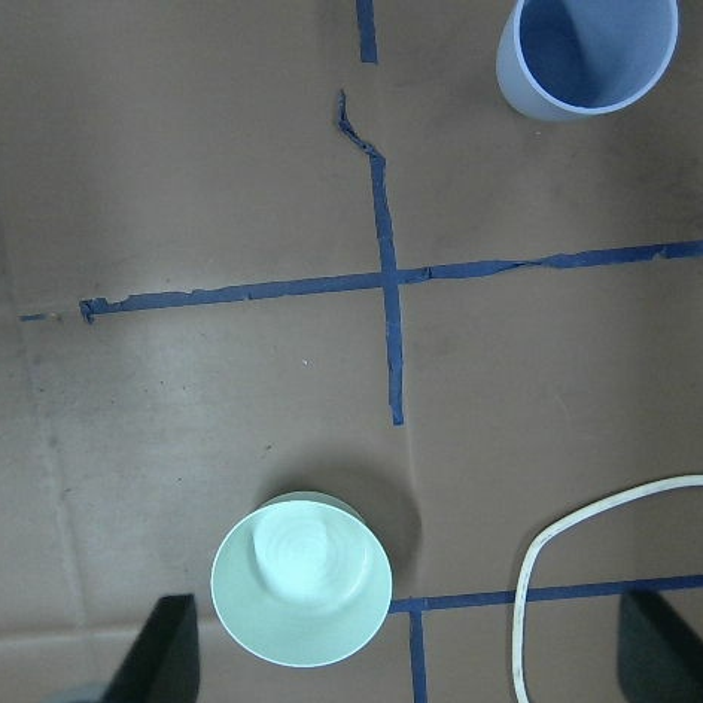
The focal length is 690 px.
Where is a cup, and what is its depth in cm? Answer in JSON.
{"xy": [577, 58], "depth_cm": 42.2}
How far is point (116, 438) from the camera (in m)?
0.478
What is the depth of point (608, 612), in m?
0.500
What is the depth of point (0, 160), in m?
0.441
